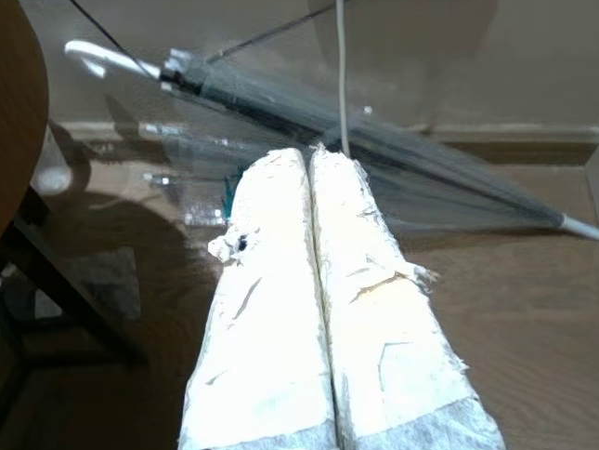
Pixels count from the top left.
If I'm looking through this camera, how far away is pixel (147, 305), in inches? 32.1 inches
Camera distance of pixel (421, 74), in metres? 0.745 metres
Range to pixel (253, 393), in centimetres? 7.2 centimetres
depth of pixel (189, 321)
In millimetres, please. 806 millimetres
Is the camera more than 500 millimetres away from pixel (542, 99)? yep
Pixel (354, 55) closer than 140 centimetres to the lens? yep
